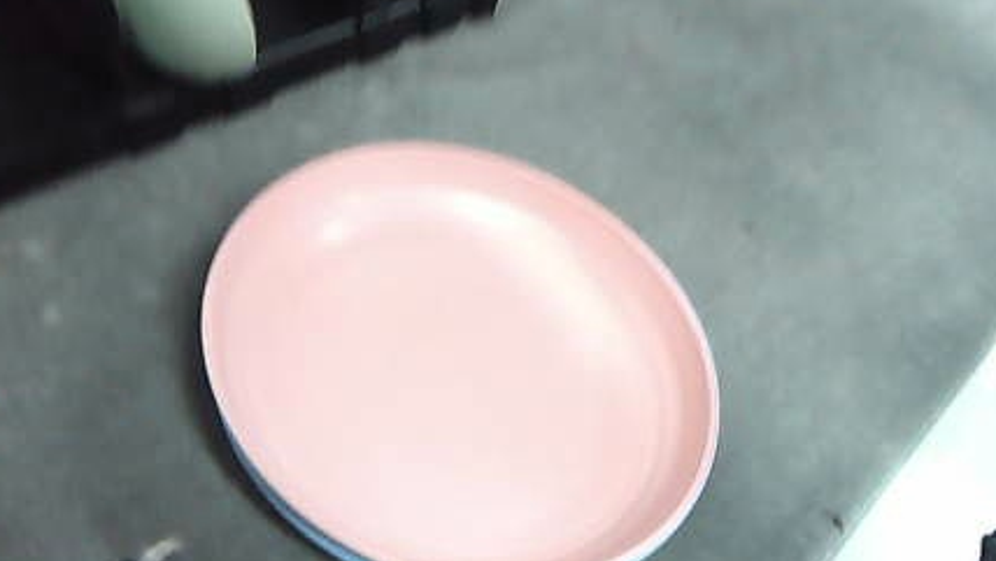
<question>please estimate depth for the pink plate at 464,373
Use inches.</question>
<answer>17 inches</answer>
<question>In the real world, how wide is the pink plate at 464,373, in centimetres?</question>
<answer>20 centimetres</answer>
